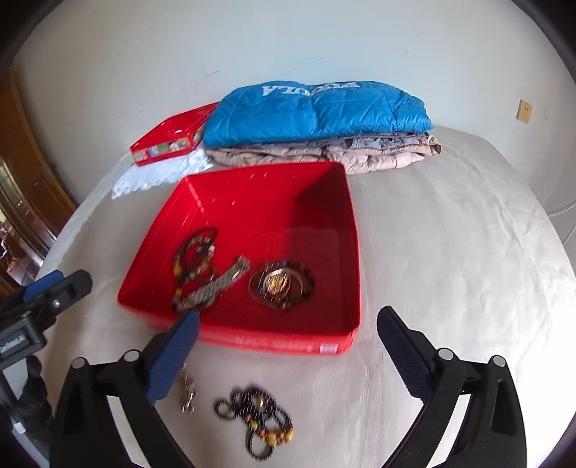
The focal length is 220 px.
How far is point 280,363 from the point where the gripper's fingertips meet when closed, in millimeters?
107

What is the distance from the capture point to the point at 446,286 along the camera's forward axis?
8.58 inches

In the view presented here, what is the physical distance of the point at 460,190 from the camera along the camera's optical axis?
0.315 meters

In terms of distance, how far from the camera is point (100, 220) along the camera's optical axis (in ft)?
1.394

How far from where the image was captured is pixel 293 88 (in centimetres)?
42.4

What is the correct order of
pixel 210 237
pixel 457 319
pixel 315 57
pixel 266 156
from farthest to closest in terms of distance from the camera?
pixel 315 57
pixel 266 156
pixel 210 237
pixel 457 319

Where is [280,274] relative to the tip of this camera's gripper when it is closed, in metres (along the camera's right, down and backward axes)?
(-0.009, -0.003, -0.127)

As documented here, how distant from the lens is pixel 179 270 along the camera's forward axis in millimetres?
279

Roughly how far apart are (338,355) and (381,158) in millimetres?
328

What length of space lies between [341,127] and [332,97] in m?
0.074

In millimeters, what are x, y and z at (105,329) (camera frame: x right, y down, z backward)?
(-279, 129, -234)

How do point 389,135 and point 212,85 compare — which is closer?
point 389,135

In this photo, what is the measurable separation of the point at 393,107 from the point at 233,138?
323 millimetres

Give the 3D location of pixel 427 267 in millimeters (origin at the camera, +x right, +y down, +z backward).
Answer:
(175, 28, -238)

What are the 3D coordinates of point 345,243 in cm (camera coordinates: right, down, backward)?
(6.8, -0.3, -25.6)

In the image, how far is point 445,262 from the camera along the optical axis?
237 mm

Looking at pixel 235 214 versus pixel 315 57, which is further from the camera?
pixel 315 57

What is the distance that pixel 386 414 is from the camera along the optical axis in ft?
0.488

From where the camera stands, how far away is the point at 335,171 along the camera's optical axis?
29.0 cm

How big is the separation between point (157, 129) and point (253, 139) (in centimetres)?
46.1

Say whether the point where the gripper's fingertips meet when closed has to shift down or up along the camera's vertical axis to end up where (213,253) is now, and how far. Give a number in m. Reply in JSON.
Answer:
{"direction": "up", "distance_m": 0.025}

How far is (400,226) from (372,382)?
20.9cm

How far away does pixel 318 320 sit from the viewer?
0.729ft

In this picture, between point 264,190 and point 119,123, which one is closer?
point 264,190

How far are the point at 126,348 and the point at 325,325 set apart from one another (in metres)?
0.265

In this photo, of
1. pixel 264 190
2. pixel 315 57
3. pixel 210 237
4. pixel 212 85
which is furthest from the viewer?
pixel 212 85

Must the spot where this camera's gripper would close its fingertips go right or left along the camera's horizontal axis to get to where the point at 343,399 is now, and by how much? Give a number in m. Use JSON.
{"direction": "right", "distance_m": 0.052}
